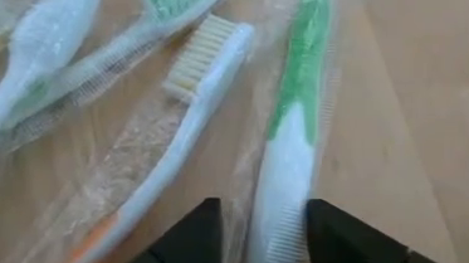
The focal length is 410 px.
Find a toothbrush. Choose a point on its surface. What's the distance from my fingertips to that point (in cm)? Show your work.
Where the fingertips would meet: at (262, 215), depth ≈ 10.9 cm
Toothbrush: at (275, 246), depth ≈ 9.9 cm
Ahead = object depth - fingertip depth = 9.9 - 10.9 = -1.0 cm
Right of the fingertips ≈ 0.2 cm
Down from the fingertips ≈ 0.6 cm
Straight-line distance = √(ahead² + right² + down²) = √((-1.0)² + 0.2² + 0.6²) = 1.2 cm
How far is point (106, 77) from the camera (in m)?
0.106
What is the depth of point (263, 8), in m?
0.124
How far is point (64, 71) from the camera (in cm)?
10.3
